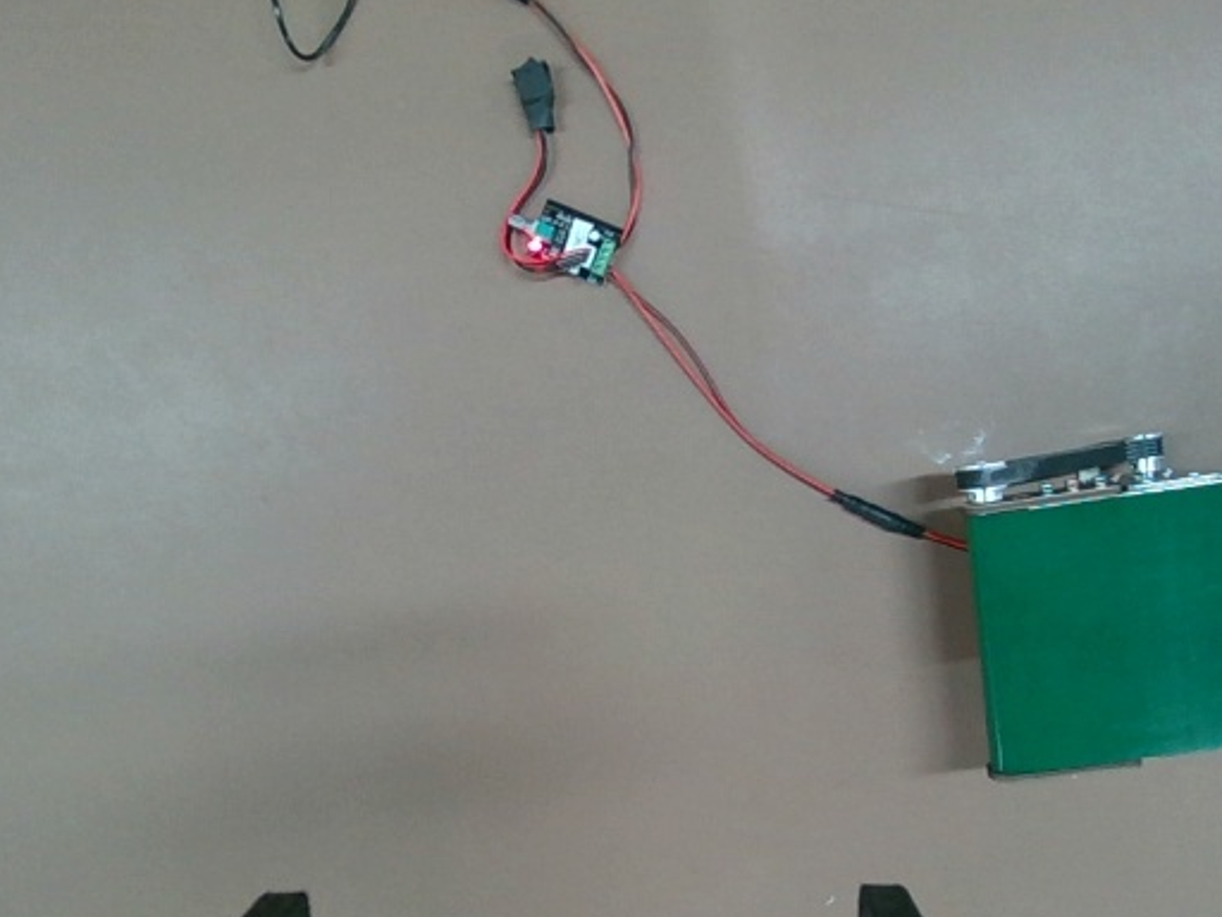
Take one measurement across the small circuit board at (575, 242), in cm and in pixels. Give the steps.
True size ≈ 4.9 cm
Endpoints: (534, 225), (611, 258)
Size in the image = √((611 - 534)² + (258 - 225)²) = 84 px
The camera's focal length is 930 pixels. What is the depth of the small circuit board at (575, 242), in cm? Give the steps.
Distance from the camera = focal length · true size / size in the image = 930 · 4.9 / 84 = 54.2 cm
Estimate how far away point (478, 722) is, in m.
0.601
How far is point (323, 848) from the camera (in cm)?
62.0
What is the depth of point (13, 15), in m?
0.547
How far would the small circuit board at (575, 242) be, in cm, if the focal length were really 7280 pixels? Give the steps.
Distance from the camera = focal length · true size / size in the image = 7280 · 4.9 / 84 = 424.7 cm
